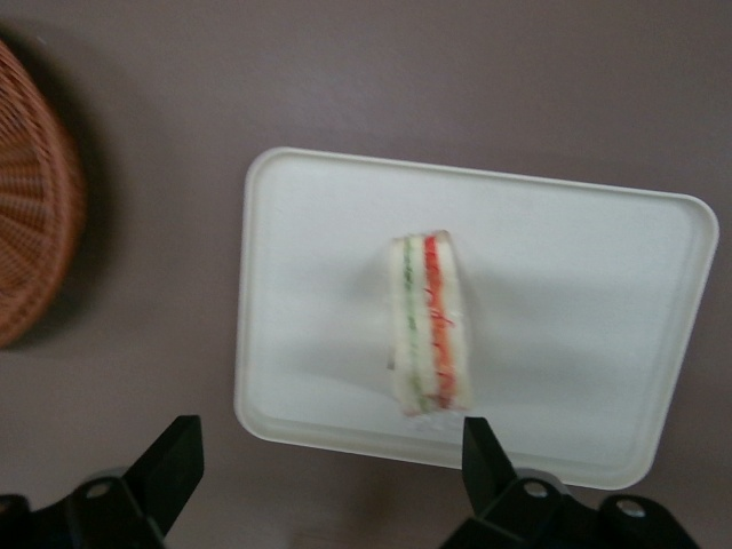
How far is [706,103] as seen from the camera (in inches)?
13.11

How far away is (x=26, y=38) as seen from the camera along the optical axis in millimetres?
362

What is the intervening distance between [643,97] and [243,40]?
314mm

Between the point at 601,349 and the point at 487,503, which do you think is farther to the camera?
the point at 601,349

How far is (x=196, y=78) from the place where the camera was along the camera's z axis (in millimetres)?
360

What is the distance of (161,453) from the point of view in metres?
0.121

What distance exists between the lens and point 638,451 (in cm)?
39.6

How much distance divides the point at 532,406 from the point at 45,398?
46.9 centimetres

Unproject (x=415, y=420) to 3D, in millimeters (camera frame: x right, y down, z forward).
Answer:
(43, 129, 408)

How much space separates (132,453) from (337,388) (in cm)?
22.6

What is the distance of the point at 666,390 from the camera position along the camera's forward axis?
38.2 centimetres

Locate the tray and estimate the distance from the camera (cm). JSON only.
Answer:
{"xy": [572, 286], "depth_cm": 37.0}

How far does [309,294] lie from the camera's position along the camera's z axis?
39.0cm

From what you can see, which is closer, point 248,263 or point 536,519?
point 536,519

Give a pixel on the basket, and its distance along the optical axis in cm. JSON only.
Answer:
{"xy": [30, 229], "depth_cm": 38.2}

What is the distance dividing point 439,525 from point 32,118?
48.8 centimetres

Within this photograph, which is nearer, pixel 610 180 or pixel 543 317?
pixel 610 180

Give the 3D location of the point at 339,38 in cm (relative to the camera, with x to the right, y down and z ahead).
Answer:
(-2.4, -18.9, 34.5)

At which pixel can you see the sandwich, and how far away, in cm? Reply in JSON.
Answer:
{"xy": [428, 327], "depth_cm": 34.2}

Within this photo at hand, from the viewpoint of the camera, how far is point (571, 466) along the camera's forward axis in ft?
1.328
